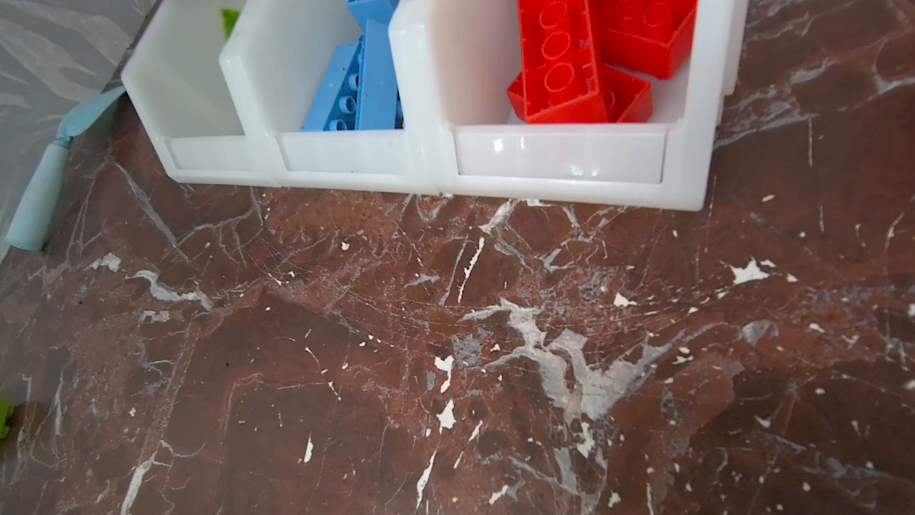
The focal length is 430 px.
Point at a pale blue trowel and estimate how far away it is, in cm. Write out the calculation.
Location: (36, 209)
Endpoints: (17, 248), (97, 97)
Size in pixels = sqrt((97 - 17)^2 + (248 - 97)^2) = 171 px
Physical size: about 16.6 cm
Distance from the camera = focal length * physical size / size in pixels = 430 * 16.6 / 171 = 41.7 cm
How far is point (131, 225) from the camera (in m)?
0.380
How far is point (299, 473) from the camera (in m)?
0.225
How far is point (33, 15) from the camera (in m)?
0.507
